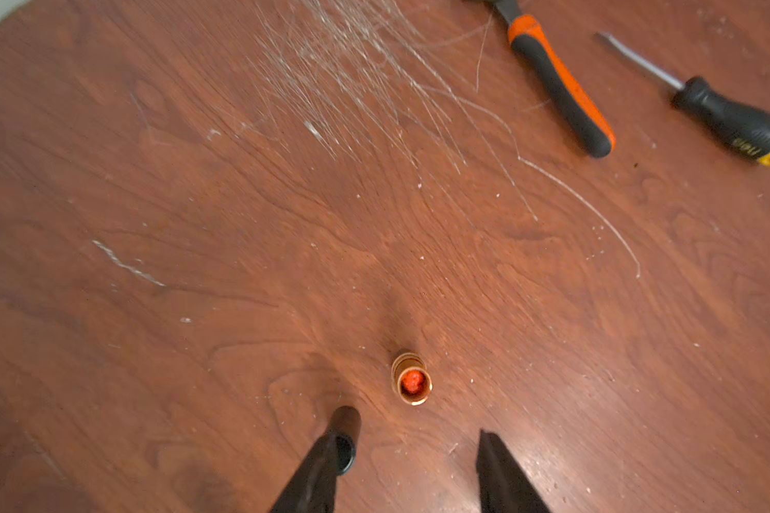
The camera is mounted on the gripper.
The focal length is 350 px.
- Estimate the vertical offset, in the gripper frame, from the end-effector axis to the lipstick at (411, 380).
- 2.2 inches down
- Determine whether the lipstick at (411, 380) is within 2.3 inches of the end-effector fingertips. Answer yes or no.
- no
